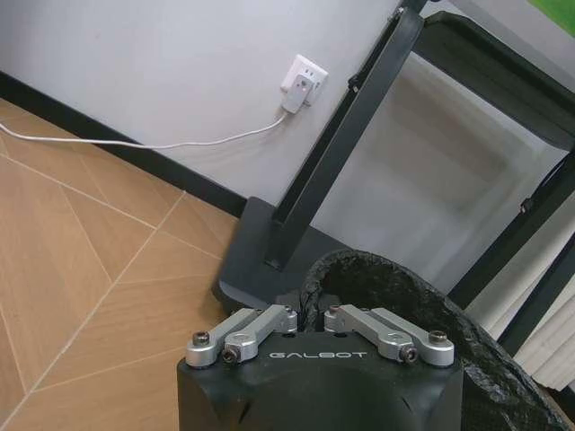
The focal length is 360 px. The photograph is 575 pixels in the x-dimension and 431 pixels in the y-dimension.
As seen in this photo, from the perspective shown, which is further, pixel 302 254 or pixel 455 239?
pixel 455 239

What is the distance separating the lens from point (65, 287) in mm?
492

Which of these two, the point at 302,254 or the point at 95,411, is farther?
the point at 302,254

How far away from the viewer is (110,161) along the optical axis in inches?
34.02

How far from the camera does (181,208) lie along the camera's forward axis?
85.8cm

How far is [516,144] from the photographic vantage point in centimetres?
90.1

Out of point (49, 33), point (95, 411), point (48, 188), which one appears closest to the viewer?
point (95, 411)

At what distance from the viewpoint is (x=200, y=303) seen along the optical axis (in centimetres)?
61.3

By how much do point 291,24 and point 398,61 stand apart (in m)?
0.32

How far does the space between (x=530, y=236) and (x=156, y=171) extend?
935 millimetres

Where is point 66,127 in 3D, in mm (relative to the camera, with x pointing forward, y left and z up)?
(866, 545, 233)

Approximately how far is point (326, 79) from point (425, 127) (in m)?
0.28

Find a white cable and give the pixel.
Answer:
(138, 145)

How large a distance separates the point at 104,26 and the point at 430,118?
792 mm

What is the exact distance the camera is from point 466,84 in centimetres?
76.8

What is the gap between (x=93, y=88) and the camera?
0.84 m

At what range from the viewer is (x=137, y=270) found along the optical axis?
599 mm

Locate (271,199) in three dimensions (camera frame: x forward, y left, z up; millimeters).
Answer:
(955, 44, 61)
